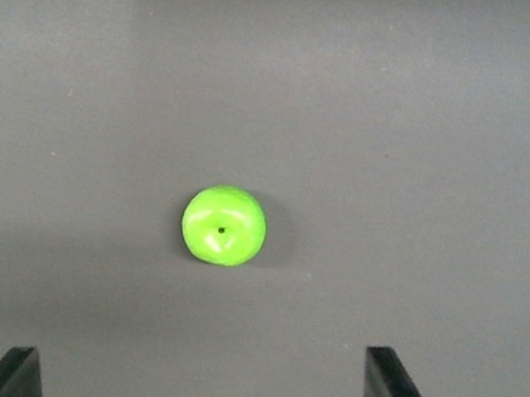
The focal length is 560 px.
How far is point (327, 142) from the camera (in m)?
0.563
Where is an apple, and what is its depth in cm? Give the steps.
Location: (222, 219)
Edges: (182, 226), (265, 226)
Size in the image = 265 - 182 = 83 px
True size ~ 7.8 cm
Distance = focal length * true size / size in the image = 560 * 7.8 / 83 = 52.6 cm
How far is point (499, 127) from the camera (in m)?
0.556
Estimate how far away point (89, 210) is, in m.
0.579
